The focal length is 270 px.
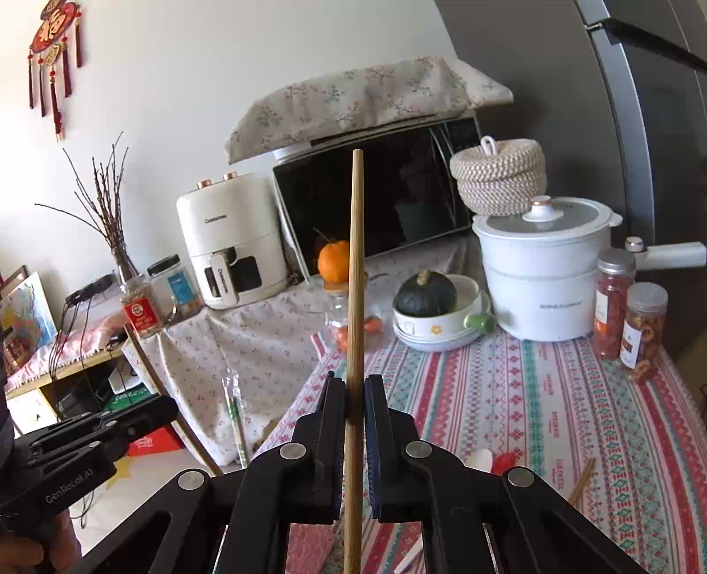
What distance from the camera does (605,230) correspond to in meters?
0.348

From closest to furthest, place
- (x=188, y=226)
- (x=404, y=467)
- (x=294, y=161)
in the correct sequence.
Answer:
(x=404, y=467), (x=294, y=161), (x=188, y=226)

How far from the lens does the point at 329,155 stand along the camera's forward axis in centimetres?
60.7

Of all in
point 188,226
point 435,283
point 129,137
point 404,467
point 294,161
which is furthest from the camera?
point 129,137

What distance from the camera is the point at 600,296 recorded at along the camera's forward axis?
0.349 m

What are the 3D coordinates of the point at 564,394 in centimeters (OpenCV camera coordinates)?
(27.4, 12.8, 34.9)

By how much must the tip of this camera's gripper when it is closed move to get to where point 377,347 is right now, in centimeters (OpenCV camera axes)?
(4.0, 5.6, 47.0)

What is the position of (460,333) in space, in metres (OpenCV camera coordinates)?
(0.165, 0.057, 0.492)

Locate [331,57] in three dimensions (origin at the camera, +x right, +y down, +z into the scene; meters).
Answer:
(-0.073, -0.736, 0.803)

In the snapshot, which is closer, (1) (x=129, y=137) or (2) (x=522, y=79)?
(2) (x=522, y=79)

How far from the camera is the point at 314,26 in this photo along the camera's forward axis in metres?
0.756

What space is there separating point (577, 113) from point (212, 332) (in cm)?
98.2

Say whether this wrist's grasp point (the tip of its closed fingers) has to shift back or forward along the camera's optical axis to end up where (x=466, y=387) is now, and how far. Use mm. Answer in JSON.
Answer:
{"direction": "forward", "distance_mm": 304}

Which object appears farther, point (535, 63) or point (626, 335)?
point (535, 63)

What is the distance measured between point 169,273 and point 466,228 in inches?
29.06

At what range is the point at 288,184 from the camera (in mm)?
615

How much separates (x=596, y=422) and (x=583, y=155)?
21.98 inches

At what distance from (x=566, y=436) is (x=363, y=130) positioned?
63.0cm

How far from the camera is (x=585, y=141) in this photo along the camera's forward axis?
510 millimetres

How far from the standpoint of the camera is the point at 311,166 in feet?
1.999

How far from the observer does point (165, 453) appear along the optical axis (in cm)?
88.9

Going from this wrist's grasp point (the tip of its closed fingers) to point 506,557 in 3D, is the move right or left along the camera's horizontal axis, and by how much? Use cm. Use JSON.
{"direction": "right", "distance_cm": 3.4}

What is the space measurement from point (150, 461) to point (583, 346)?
1.243m

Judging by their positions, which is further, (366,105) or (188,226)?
(188,226)

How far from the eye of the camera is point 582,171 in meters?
0.557

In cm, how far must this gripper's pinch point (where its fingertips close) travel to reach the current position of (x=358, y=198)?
9.2

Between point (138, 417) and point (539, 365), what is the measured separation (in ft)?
1.575
